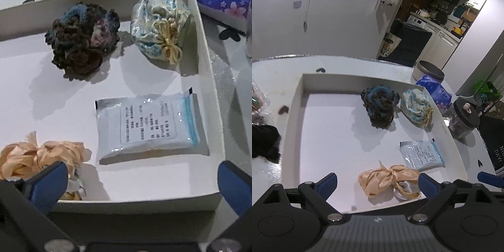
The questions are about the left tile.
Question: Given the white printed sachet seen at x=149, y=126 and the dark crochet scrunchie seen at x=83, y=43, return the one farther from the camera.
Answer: That's the dark crochet scrunchie.

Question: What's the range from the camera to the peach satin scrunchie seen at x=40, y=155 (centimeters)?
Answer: It's roughly 23.7 centimeters from the lens.

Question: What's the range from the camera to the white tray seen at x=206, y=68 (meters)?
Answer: The camera is 0.263 meters from the white tray seen at x=206, y=68.

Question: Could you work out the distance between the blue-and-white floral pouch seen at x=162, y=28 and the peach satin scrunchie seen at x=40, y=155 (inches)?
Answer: Around 6.9 inches.

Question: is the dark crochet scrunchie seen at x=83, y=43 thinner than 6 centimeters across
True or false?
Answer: False

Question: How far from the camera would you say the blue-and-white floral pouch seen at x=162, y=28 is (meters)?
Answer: Approximately 0.293 meters.

